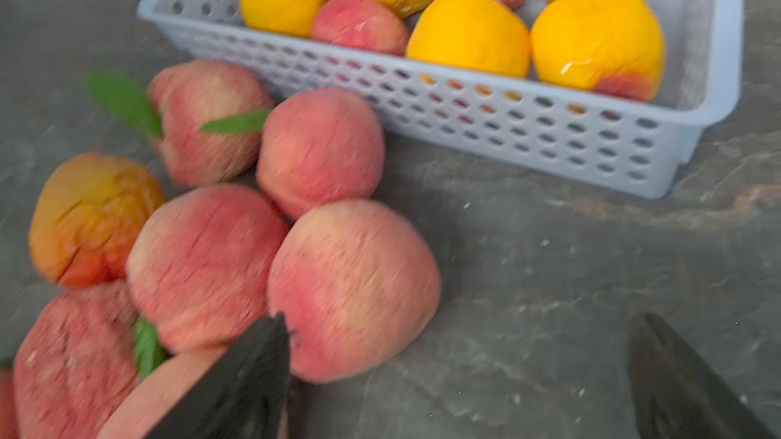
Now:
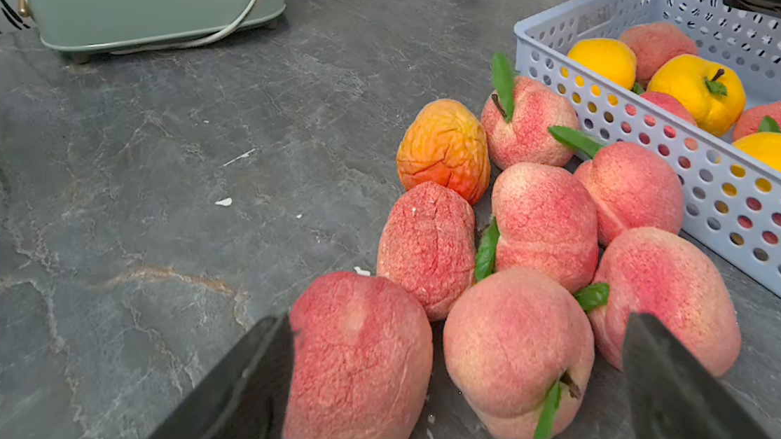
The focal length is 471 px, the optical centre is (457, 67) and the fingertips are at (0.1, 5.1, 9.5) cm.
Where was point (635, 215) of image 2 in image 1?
[310, 190]
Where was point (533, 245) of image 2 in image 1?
[182, 317]
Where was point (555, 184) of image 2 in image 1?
[183, 229]
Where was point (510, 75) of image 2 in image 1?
[131, 90]
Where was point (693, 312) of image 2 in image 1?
[343, 316]
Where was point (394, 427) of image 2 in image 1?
out of view
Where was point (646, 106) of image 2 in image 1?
[296, 46]
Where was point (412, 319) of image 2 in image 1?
out of view
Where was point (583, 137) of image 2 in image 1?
[255, 109]
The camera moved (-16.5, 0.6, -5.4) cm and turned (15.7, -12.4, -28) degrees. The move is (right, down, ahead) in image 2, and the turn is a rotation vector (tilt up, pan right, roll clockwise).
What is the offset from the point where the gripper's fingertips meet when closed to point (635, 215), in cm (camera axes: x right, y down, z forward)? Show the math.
In image 1: (310, 190)
Lens distortion: small
With the camera's turn undone = (310, 190) rotated by (-15.7, 12.4, 28) degrees = (332, 259)
Shift in x = 332 − 635 = -303 px
Pixels from centre = 332 − 457 = -125 px
Depth = (focal length × move right − pixels from centre × move ahead) / shift = (471 × (-16.5) − (-125) × (-5.4)) / (-303) = (-7771.5 − 675) / (-303) = -8446.5 / (-303) = 27.9 cm
Right of the camera ≈ 10.6 cm
Down from the camera ≈ 8.2 cm
From the fingertips = (right, down, depth) − fingertips = (10.6, 8.2, 27.9) − (0.1, 5.1, 9.5) = (10.5, 3.1, 18.4) cm
Would closing now pinch that exact spot? no
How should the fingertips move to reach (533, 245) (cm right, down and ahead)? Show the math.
In image 1: (182, 317)
Lens distortion: small
With the camera's turn undone = (182, 317) rotated by (-15.7, 12.4, 28) degrees = (160, 309)
Shift in x = 160 − 533 = -373 px
Pixels from centre = 160 − 457 = -297 px
Depth = (focal length × move right − pixels from centre × move ahead) / shift = (471 × (-16.5) − (-297) × (-5.4)) / (-373) = (-7771.5 − 1603.8) / (-373) = -9375.3 / (-373) = 25.1 cm
Right of the camera ≈ 4.0 cm
Down from the camera ≈ 8.9 cm
From the fingertips = (right, down, depth) − fingertips = (4.0, 8.9, 25.1) − (0.1, 5.1, 9.5) = (3.9, 3.8, 15.6) cm
Would closing now pinch that exact spot? no
